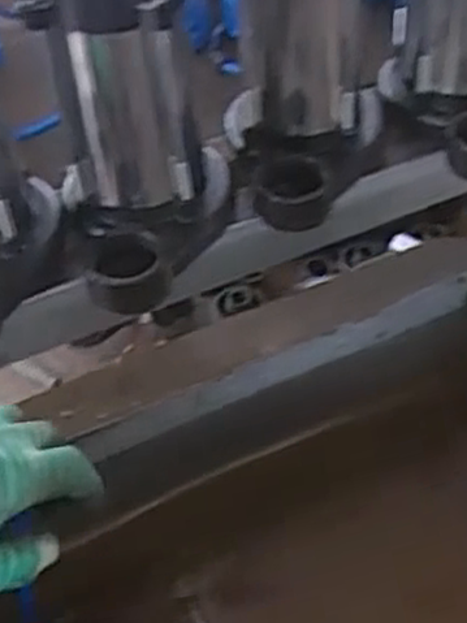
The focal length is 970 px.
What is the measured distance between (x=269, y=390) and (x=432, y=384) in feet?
0.459

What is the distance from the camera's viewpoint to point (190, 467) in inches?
25.89

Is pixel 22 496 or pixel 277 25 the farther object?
pixel 277 25

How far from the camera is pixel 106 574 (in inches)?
26.32

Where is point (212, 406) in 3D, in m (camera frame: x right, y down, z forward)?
(-0.013, 0.062, 0.629)

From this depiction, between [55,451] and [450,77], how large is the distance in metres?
0.417

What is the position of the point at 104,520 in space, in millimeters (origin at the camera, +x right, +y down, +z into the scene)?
(-86, 141, 651)

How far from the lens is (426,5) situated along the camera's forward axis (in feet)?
2.295

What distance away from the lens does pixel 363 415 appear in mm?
711

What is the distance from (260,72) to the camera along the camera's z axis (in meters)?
0.693

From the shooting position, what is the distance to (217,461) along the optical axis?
26.36 inches

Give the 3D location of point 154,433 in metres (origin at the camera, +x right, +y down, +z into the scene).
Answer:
(-0.050, 0.078, 0.617)

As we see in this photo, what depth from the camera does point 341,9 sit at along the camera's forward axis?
649mm

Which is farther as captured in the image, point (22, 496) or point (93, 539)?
point (93, 539)

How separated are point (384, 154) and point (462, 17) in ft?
0.366

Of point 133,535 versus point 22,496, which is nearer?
point 22,496

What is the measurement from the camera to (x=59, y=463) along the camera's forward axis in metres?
0.507

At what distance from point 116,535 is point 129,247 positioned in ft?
0.666

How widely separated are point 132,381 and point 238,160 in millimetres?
204

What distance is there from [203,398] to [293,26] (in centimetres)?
25.7

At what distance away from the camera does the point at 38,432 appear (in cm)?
52.5
